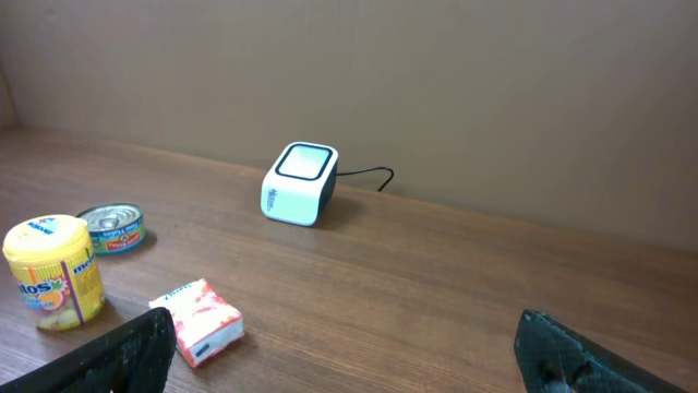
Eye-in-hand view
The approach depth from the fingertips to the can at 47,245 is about 173 mm.
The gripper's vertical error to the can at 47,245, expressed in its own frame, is 87 mm down.
